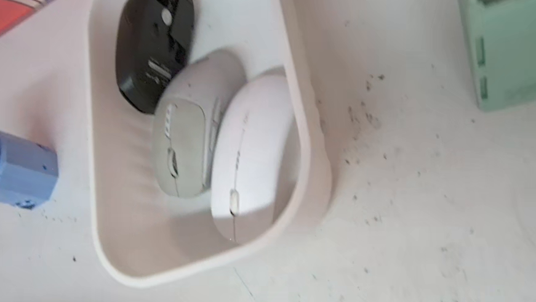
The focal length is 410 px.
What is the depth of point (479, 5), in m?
0.160
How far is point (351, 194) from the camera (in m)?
0.270
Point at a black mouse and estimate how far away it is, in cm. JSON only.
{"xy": [154, 36], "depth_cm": 32.4}
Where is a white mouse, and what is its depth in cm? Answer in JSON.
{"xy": [257, 129], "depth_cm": 27.0}
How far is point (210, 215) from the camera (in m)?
0.320
